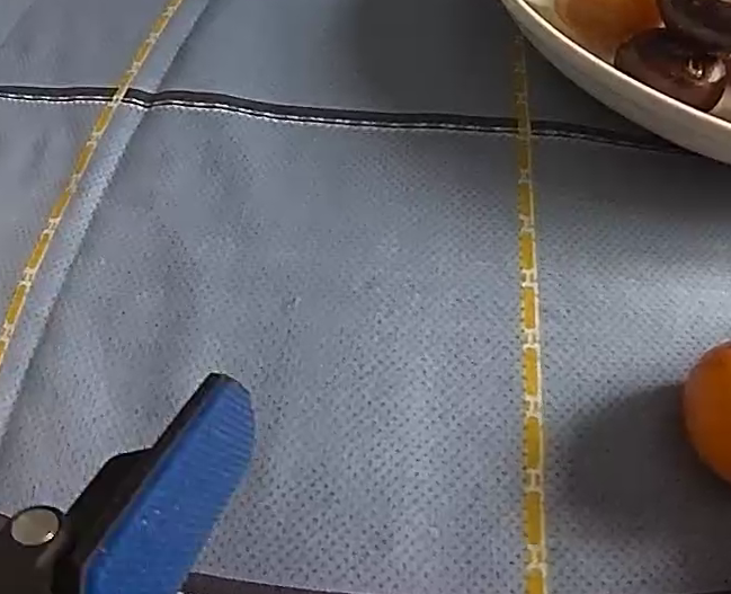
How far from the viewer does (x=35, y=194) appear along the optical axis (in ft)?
0.752

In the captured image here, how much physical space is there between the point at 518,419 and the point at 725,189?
0.393 ft

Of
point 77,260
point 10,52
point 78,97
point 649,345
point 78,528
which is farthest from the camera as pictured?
point 10,52

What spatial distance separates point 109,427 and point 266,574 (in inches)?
2.30

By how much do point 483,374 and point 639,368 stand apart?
4.4 cm

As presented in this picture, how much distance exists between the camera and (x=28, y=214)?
0.735ft

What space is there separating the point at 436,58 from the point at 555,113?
5.5 cm

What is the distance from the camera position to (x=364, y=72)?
26.1cm

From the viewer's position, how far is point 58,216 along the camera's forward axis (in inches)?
8.78

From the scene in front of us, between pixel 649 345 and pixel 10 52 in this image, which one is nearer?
pixel 649 345

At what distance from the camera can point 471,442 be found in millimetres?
175

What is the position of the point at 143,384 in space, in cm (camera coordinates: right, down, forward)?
(-6.3, 2.6, 18.8)

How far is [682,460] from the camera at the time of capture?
166 mm

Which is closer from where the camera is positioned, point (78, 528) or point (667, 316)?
point (78, 528)

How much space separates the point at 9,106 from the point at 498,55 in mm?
208

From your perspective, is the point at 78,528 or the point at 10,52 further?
the point at 10,52

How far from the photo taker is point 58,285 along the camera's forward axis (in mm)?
207

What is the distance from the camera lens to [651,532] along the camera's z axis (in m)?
0.156

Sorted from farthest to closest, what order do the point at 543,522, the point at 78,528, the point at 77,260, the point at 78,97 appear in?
1. the point at 78,97
2. the point at 77,260
3. the point at 543,522
4. the point at 78,528

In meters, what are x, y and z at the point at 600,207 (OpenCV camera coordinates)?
(0.077, -0.029, 0.217)

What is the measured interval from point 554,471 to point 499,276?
0.063 m

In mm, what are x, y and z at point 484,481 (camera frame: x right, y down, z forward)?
(28, 47, 168)

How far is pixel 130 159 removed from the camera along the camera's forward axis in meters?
0.237
